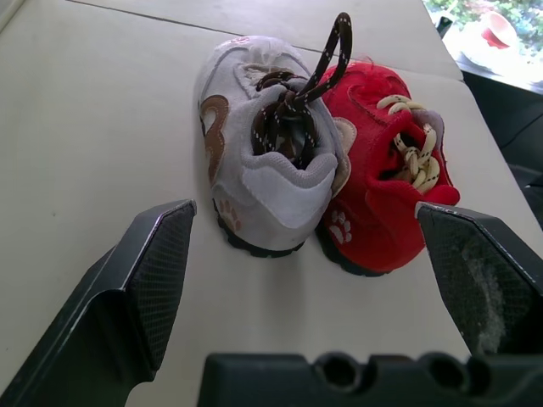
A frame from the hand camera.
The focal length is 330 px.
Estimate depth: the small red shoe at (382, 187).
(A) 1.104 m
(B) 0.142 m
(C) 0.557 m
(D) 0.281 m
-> B
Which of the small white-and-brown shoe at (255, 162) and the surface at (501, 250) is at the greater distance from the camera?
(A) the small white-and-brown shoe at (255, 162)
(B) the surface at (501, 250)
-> A
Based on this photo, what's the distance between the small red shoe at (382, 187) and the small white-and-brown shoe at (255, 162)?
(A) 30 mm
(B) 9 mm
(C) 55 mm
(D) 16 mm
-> C
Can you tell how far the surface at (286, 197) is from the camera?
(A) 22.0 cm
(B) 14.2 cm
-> B
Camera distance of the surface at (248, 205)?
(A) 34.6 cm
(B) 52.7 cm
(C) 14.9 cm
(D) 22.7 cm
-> C
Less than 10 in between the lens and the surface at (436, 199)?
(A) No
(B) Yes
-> B
